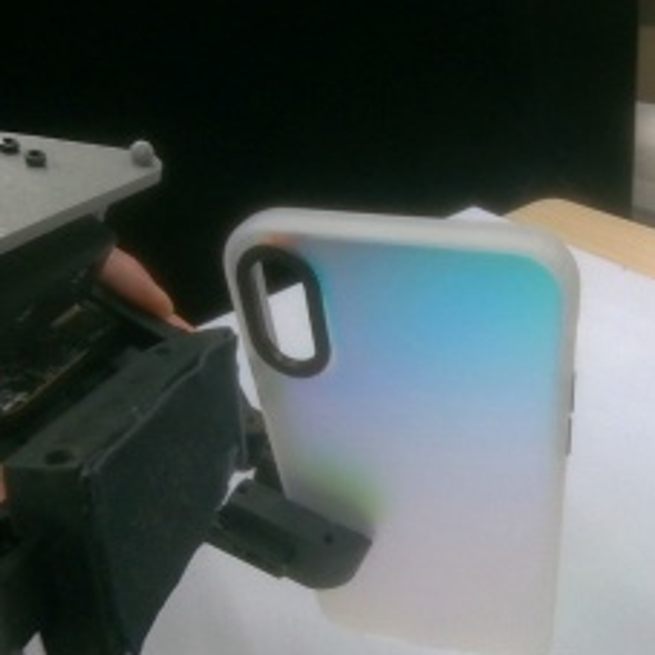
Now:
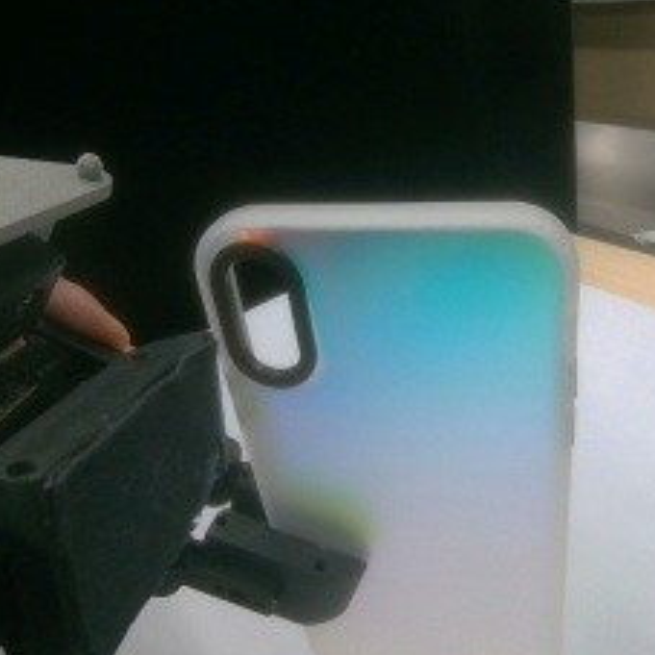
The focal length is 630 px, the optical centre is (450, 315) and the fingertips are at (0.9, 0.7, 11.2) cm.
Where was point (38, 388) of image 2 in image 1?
[89, 351]
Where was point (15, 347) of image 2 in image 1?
[71, 312]
